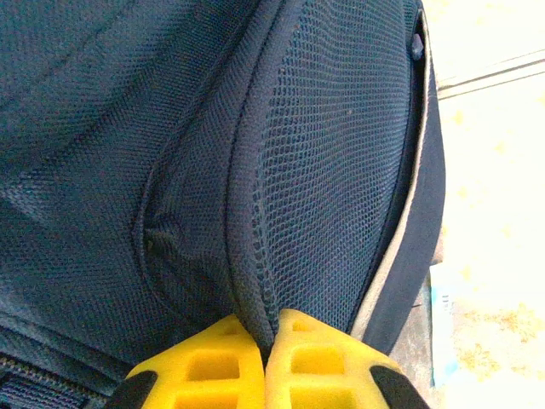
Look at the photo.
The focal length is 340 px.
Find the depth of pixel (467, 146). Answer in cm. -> 60.7
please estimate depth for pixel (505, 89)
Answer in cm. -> 57.4
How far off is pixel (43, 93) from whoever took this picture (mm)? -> 66
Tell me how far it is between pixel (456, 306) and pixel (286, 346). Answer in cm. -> 61.8
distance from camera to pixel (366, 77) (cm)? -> 10.8
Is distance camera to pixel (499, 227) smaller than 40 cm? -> no
